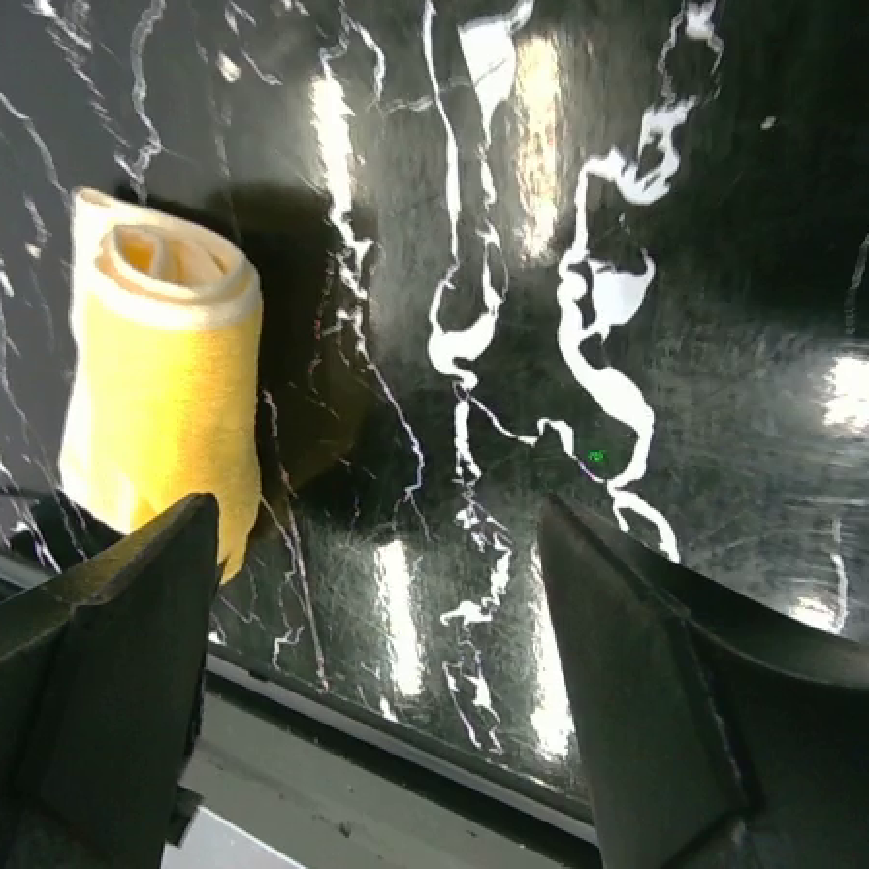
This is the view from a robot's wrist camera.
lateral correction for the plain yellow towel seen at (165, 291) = left
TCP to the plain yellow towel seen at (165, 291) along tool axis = 8.5 centimeters
